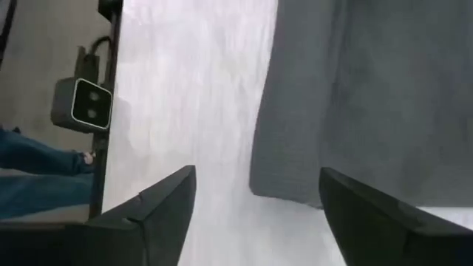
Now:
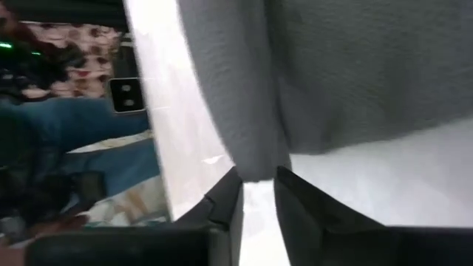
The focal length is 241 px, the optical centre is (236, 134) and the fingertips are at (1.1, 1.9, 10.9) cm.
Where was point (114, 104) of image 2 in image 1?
[74, 110]
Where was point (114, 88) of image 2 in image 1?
[80, 91]
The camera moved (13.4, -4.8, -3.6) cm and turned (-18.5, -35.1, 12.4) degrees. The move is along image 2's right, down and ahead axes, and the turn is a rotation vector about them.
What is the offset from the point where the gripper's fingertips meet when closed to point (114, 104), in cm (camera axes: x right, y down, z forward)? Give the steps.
Match in image 1: (74, 110)
Lens distortion: small
Without the rotation = (74, 110) rotated by (18.5, 35.1, -12.4) degrees = (228, 54)
Shift in x = 228 - 114 = 114 px
Pixels from centre = 228 - 236 = -8 px
Depth = (focal length × move right - pixels from centre × move ahead) / shift = (241 × 13.4 - (-8) × (-3.6)) / 114 = (3229.4 - 28.8) / 114 = 3200.6 / 114 = 28.1 cm
Right of the camera ≈ -14.4 cm
Down from the camera ≈ -3.5 cm
From the fingertips = (right, down, depth) - fingertips = (-14.4, -3.5, 28.1) - (1.1, 1.9, 10.9) = (-15.5, -5.4, 17.2) cm
Between the fingers? no
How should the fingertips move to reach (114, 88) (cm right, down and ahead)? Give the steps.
Match in image 1: (80, 91)
Lens distortion: small
Without the rotation = (80, 91) rotated by (18.5, 35.1, -12.4) degrees = (227, 35)
Shift in x = 227 - 114 = 113 px
Pixels from centre = 227 - 236 = -9 px
Depth = (focal length × move right - pixels from centre × move ahead) / shift = (241 × 13.4 - (-9) × (-3.6)) / 113 = (3229.4 - 32.4) / 113 = 3197 / 113 = 28.3 cm
Right of the camera ≈ -14.6 cm
Down from the camera ≈ -5.5 cm
From the fingertips = (right, down, depth) - fingertips = (-14.6, -5.5, 28.3) - (1.1, 1.9, 10.9) = (-15.7, -7.4, 17.4) cm
Between the fingers? no
